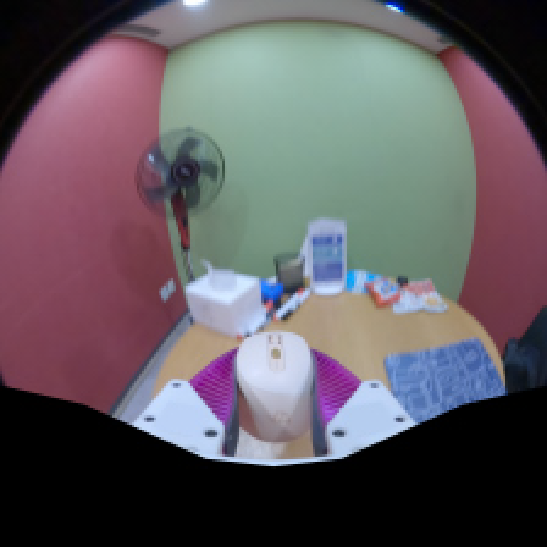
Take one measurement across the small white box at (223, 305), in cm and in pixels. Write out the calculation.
Real size ≈ 17.3 cm
Edges: (189, 305), (260, 305)
Size in pixels = 260 − 189 = 71 px
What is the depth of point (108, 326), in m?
0.92
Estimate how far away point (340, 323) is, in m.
0.47
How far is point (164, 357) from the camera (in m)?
1.40
